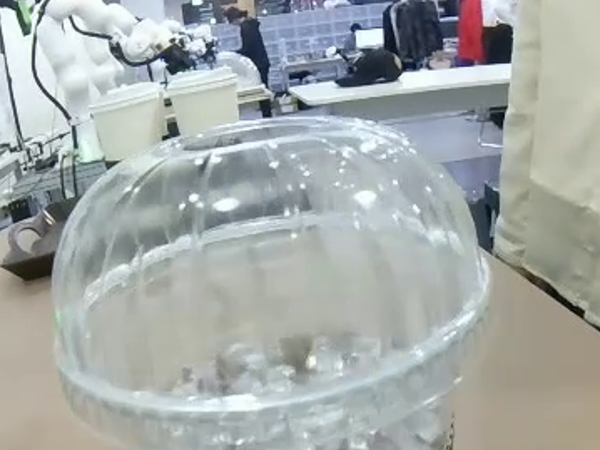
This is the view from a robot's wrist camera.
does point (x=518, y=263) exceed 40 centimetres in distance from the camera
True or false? True
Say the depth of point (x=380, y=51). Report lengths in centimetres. The image puts point (x=380, y=51) at a depth of 215.5 centimetres.
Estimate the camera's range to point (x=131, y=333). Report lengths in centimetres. As far as I can tell, point (x=131, y=333) is 9.3 centimetres from the camera.
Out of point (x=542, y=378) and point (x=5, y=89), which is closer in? Between point (x=542, y=378) and point (x=5, y=89), the lens is nearest to point (x=542, y=378).
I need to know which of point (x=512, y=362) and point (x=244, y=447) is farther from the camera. In this photo, of point (x=512, y=362) and point (x=244, y=447), the more distant one is point (x=512, y=362).
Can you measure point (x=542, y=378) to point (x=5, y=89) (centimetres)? In the real scene, point (x=542, y=378) and point (x=5, y=89) are separated by 274.4 centimetres, point to point.
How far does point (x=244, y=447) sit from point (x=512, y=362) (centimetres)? Going straight from point (x=512, y=362) to point (x=244, y=447) covers 30.4 centimetres.
